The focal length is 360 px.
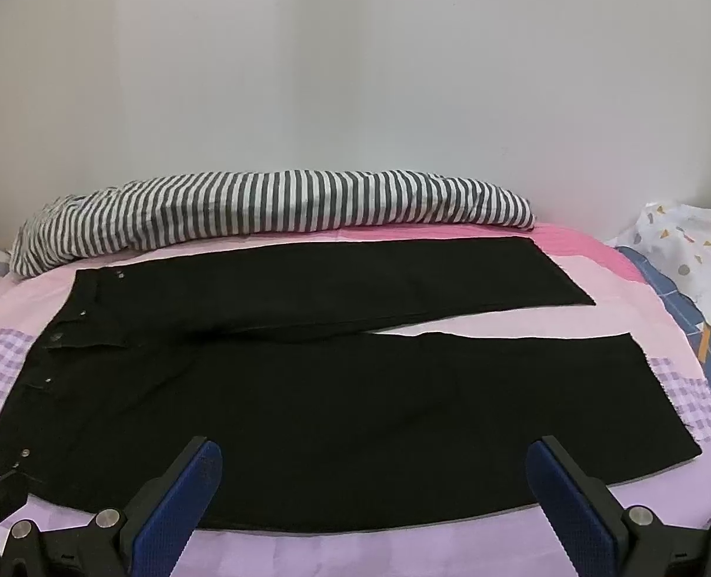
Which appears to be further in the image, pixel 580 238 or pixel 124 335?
pixel 580 238

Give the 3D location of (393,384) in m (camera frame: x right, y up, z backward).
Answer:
(0.033, -0.083, -0.307)

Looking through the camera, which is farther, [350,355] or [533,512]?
[350,355]

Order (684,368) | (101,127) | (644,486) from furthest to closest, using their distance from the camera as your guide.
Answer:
(101,127) > (684,368) > (644,486)

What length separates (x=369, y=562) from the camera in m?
0.18

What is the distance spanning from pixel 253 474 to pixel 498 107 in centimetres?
67.7

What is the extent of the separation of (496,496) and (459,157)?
0.59m

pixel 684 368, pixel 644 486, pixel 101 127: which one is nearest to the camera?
pixel 644 486

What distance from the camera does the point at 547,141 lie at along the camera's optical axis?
23.79 inches

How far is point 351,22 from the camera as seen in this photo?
0.50 meters

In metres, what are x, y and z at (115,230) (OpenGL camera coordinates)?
(-0.384, 0.104, -0.487)

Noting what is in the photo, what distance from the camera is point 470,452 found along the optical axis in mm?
250

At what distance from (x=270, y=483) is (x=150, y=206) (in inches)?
18.05

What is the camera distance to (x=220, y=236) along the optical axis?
547 millimetres

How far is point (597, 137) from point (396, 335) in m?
0.63

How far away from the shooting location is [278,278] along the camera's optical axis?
0.44 m

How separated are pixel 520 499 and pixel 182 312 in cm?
37.0

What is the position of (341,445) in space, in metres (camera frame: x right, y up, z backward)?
(-0.012, -0.118, -0.256)

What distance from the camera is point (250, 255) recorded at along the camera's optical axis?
48.1 centimetres

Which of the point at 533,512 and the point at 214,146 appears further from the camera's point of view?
the point at 214,146

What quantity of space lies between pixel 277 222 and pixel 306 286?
162 mm

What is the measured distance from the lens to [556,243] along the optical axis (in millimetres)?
558

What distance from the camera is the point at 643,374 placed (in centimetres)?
30.5
